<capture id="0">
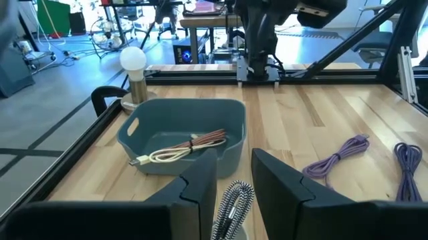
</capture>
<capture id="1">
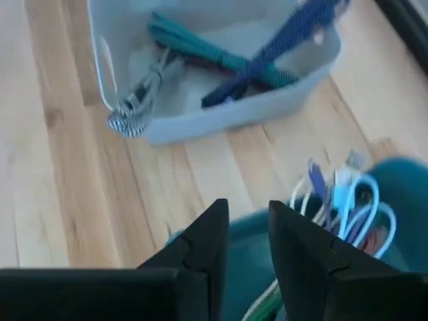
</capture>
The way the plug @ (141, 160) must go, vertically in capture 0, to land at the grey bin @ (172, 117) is up.
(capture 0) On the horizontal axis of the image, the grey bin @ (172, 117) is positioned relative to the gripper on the left.
